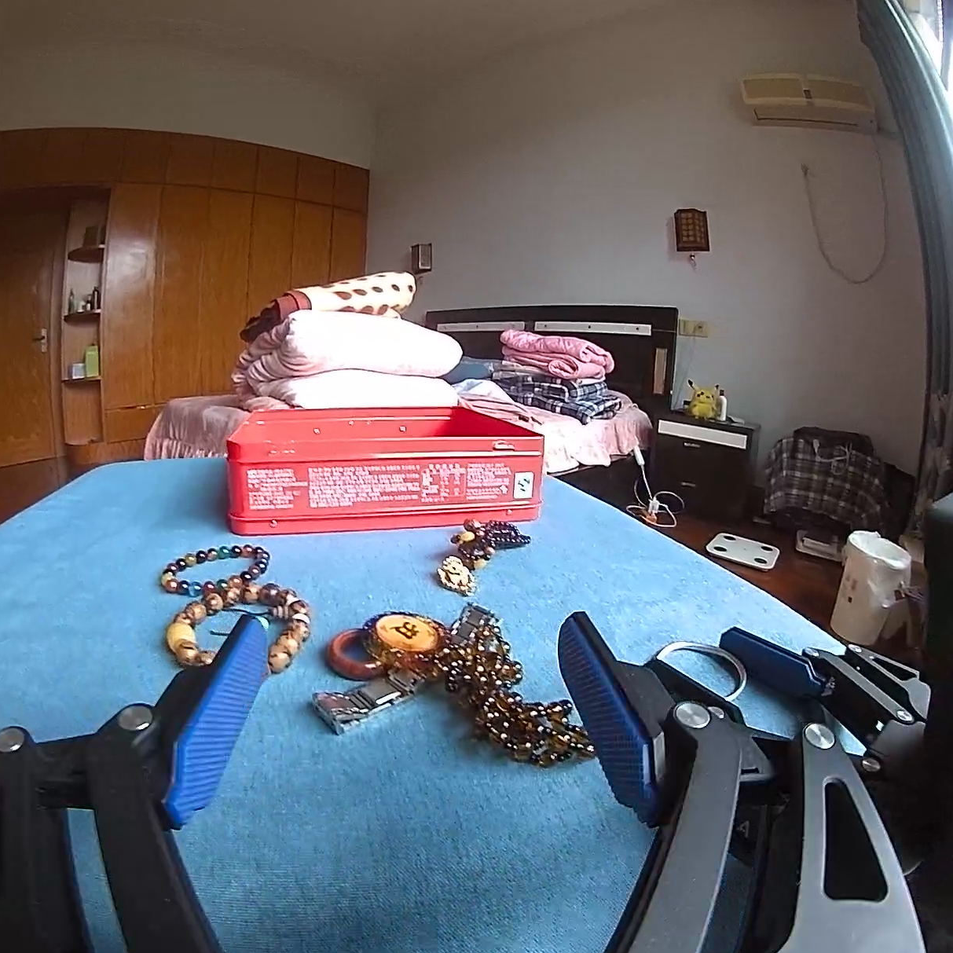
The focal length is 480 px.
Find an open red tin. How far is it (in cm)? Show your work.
Location: (386, 479)
Opposite edges: (226, 474), (544, 464)
Span in the image = √((544 − 226)² + (474 − 464)²) = 318 px
Physical span ≈ 24.2 cm
Depth = focal length × physical span / span in the image = 480 × 24.2 / 318 = 36.5 cm
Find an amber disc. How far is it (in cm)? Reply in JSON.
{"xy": [409, 634], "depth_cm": 19.1}
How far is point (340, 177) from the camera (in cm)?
365.3
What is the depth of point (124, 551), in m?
0.29
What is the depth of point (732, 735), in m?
0.06
